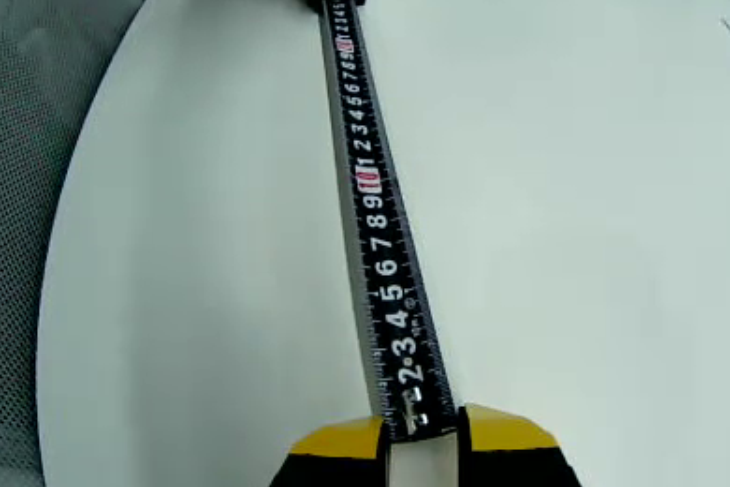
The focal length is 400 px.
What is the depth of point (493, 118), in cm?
19.3
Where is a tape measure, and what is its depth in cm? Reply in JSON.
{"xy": [399, 339], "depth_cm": 13.3}
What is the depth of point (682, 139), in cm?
19.1
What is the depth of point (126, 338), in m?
0.14
